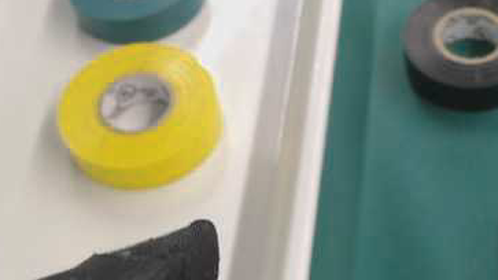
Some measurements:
Operator: How wide is the yellow tape roll at [137, 114], so I know how far to open the claw? Use a full sentence.
Robot: For the yellow tape roll at [137, 114], the width is 0.074 m.
